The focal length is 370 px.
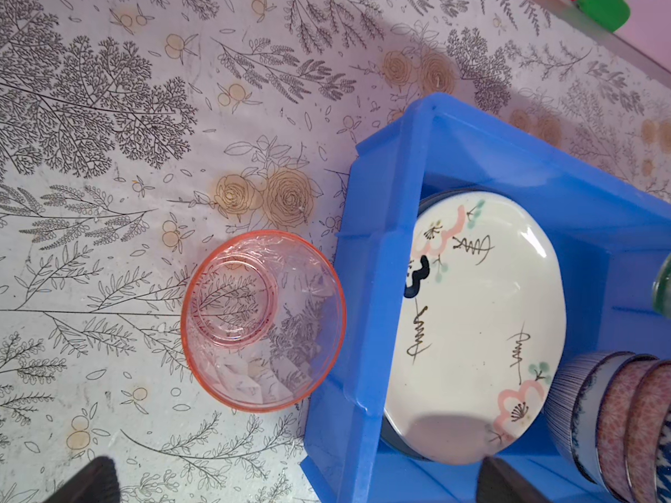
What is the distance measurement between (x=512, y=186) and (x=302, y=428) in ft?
0.789

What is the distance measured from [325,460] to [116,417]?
138mm

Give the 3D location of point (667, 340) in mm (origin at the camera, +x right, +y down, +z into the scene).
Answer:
(317, 81, 390)

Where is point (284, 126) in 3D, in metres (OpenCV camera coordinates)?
(-0.040, -0.086, 0.279)

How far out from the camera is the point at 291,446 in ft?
0.925

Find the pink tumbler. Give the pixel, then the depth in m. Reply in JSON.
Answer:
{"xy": [264, 319], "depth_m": 0.269}

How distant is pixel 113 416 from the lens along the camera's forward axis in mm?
226

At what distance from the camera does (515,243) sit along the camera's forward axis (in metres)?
0.332

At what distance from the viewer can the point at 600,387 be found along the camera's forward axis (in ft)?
1.070

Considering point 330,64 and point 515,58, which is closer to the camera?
point 330,64

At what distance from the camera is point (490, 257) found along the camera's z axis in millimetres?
326

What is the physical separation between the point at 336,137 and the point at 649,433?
1.000 feet

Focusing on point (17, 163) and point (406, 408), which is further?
point (406, 408)

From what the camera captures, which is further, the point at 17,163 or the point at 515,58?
the point at 515,58

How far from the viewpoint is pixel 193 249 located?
0.249 meters

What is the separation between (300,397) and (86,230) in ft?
0.536

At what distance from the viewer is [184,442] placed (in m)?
0.245

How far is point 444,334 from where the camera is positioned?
1.005 ft
